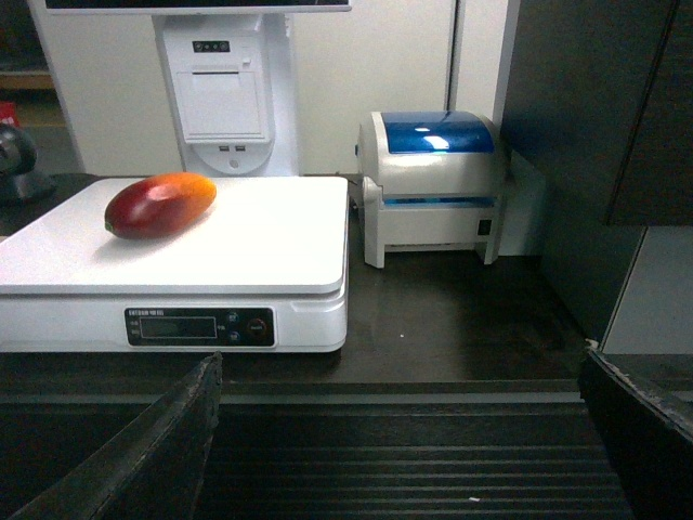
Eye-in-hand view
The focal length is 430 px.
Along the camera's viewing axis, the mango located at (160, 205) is 0.416 m out.
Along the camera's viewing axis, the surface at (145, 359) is 0.413 m out.
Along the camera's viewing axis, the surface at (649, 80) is 0.251 m out.
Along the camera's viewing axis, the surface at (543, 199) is 0.531 m out.
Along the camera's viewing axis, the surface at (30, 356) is 0.417 m out.
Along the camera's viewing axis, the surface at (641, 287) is 0.374 m out.
